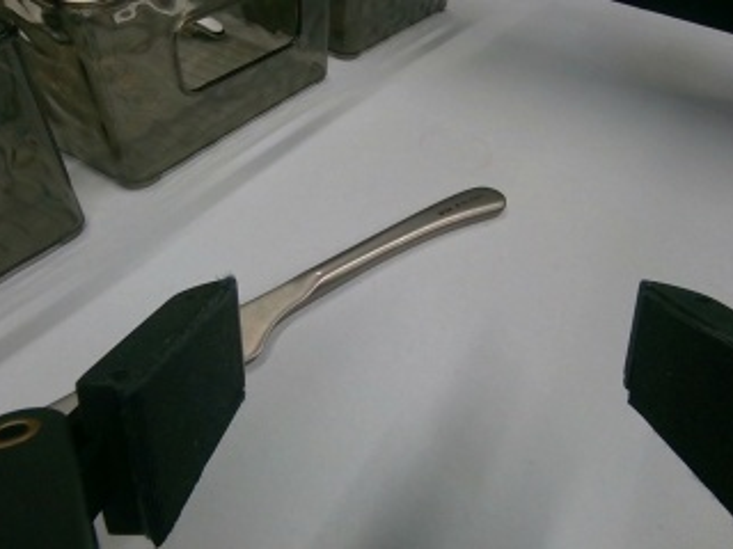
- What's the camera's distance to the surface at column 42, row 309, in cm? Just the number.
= 17.8
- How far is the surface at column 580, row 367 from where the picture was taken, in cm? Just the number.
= 17.9
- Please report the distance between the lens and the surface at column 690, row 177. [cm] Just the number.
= 27.7
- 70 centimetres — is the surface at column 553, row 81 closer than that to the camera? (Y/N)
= Y.
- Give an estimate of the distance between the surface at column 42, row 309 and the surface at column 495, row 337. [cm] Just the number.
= 16.2
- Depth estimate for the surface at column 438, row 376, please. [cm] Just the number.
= 17.1
